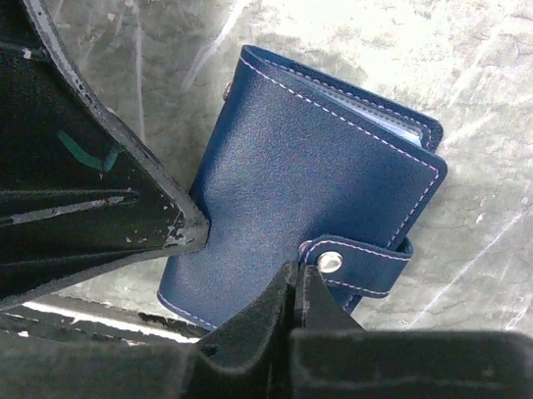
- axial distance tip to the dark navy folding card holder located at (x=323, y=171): 0.023m
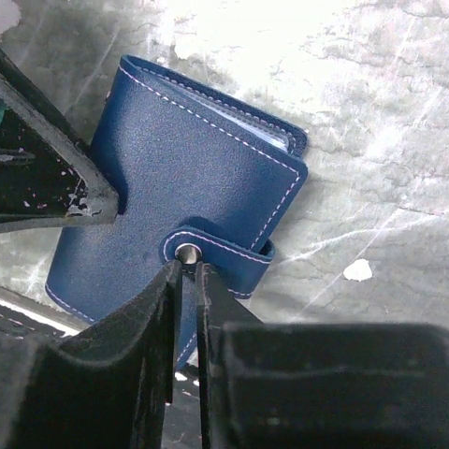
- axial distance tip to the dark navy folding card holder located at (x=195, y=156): 0.026m
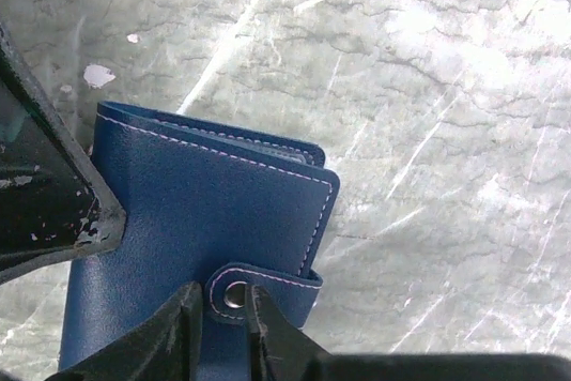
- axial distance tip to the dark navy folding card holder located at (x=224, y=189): 0.020m
